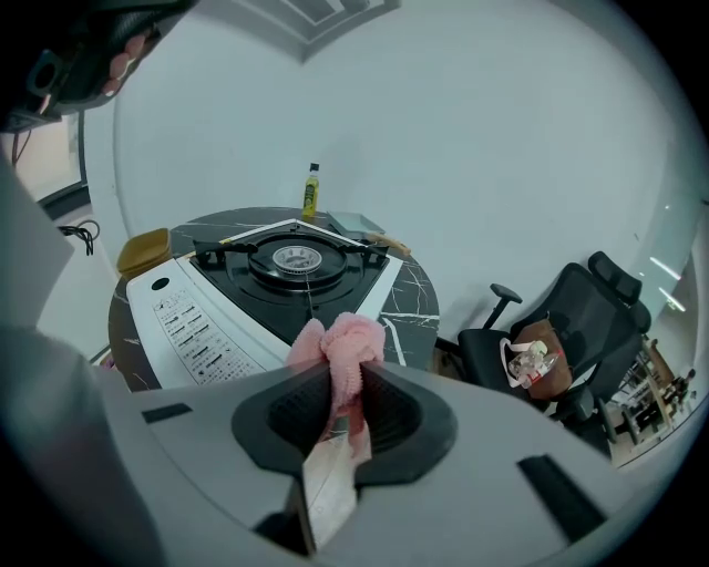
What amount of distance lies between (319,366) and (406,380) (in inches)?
2.00

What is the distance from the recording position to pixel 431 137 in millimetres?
591

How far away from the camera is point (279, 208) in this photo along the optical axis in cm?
67.1

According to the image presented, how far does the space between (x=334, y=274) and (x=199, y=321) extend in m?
0.15

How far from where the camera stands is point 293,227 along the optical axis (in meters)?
0.30

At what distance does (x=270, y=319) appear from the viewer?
134mm

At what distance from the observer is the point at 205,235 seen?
377 mm

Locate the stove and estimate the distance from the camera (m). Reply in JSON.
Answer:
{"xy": [295, 261], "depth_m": 0.229}

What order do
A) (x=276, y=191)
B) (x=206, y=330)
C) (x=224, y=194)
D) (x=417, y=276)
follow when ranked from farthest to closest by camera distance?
(x=276, y=191) → (x=224, y=194) → (x=417, y=276) → (x=206, y=330)

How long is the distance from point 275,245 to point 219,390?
0.22 metres

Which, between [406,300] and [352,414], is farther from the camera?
[406,300]

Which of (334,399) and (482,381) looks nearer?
(334,399)

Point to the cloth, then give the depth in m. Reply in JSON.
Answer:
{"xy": [338, 342], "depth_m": 0.099}

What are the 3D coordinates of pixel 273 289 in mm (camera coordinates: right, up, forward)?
(-84, -10, 167)

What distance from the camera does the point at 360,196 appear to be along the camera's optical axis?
0.86m

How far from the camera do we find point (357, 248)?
255mm

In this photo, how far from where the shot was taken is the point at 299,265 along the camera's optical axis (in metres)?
0.22

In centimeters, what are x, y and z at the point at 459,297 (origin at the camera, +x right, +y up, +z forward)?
(65.1, -10.3, 91.4)

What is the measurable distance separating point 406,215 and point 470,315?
2.471ft
